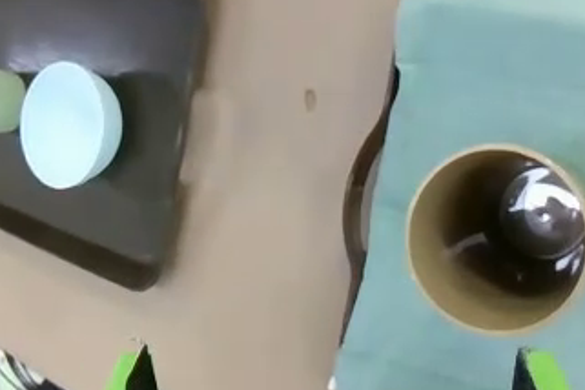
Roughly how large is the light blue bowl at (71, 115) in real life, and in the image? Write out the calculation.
Actual size ≈ 11.0 cm
Opposite edges: (71, 62), (71, 186)
Size in pixels = 186 − 62 = 124 px
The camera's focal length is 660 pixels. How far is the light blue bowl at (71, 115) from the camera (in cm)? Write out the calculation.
Depth = focal length × actual size ÷ size in pixels = 660 × 11.0 ÷ 124 = 58.5 cm
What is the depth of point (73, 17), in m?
0.624
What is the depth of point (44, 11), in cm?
64.5
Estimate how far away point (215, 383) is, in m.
0.570
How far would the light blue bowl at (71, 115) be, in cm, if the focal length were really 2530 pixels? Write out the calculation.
Depth = focal length × actual size ÷ size in pixels = 2530 × 11.0 ÷ 124 = 224.4 cm
